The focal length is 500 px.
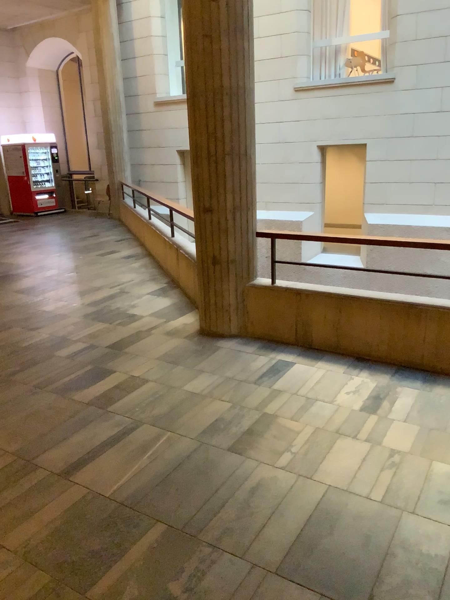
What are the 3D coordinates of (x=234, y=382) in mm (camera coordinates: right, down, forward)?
(73, 628, 3531)

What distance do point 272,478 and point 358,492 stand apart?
0.42 metres

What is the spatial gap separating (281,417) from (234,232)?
64.6 inches

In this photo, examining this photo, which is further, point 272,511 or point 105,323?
point 105,323

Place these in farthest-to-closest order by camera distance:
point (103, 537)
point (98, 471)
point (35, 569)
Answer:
point (98, 471), point (103, 537), point (35, 569)

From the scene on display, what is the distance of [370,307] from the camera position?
12.3 feet

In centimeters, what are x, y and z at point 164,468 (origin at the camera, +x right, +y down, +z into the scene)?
(-31, 91, 260)

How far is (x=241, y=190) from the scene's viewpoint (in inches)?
158

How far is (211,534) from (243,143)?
2.88 metres

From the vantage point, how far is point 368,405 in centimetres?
313

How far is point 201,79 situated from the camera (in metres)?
3.78

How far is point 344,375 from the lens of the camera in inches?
141

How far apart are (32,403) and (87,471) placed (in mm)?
943

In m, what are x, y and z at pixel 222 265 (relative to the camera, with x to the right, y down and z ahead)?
(-0.01, -0.24, 4.15)

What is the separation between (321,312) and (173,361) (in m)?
1.23

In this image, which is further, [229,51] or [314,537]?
[229,51]

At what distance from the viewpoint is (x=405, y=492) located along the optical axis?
236cm

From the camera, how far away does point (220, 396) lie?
334 centimetres

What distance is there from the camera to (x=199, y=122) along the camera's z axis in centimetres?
388

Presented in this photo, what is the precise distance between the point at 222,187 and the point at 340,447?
219cm

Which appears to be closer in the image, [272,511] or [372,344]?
[272,511]

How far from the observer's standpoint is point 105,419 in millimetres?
3088

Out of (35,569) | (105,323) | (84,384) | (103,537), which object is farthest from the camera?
(105,323)
